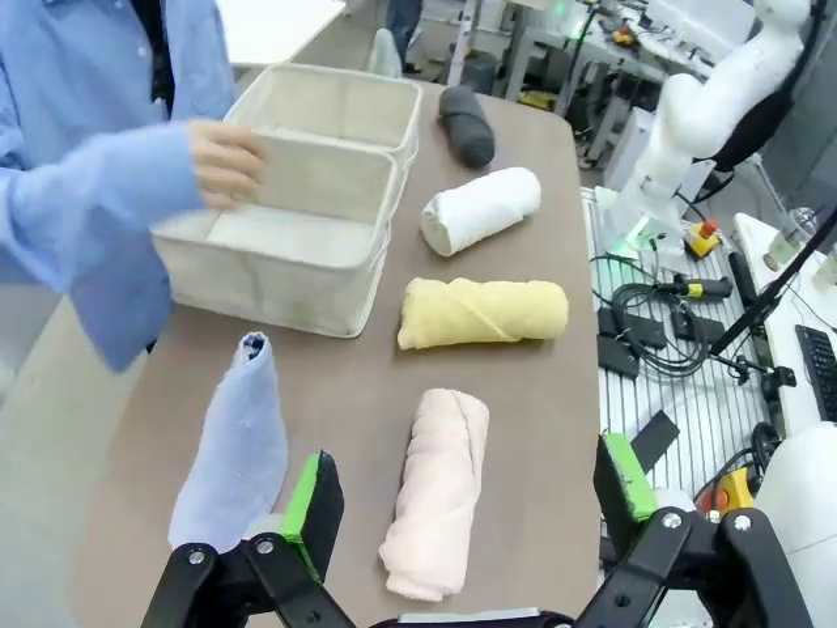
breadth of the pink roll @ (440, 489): 7.7 centimetres
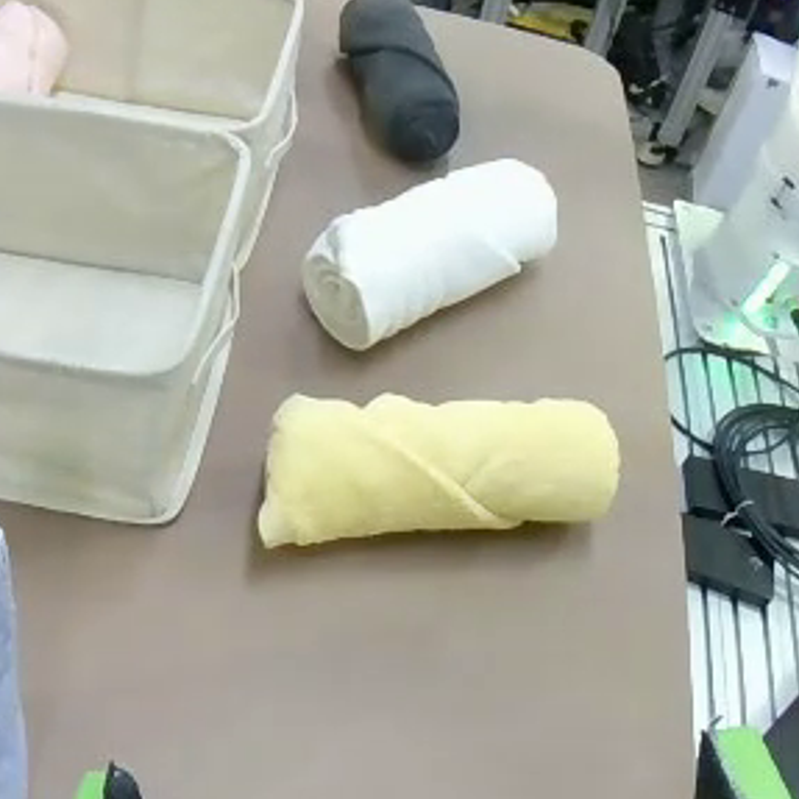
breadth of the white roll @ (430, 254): 8.9 centimetres
